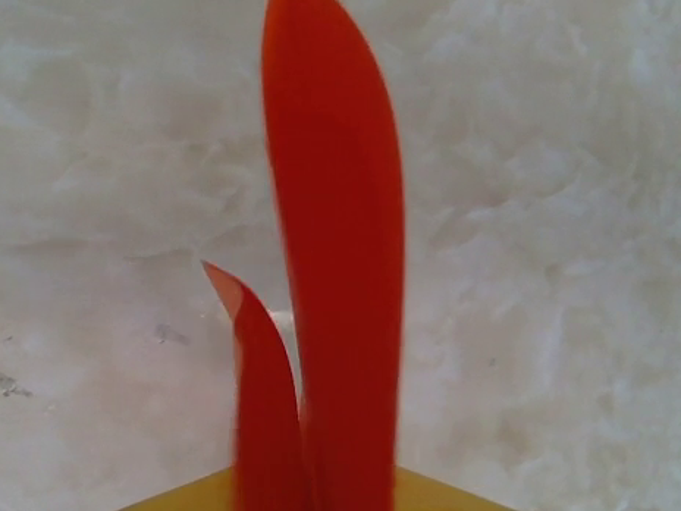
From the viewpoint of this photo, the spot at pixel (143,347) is 0.201 metres away.
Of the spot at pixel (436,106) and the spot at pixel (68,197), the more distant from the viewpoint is the spot at pixel (436,106).
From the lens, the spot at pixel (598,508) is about 0.311 metres away.
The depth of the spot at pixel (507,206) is 0.287 metres.
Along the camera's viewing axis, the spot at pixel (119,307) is 0.197 metres out.
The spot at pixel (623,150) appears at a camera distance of 0.333 metres.
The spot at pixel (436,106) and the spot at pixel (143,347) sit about 0.167 metres from each other.
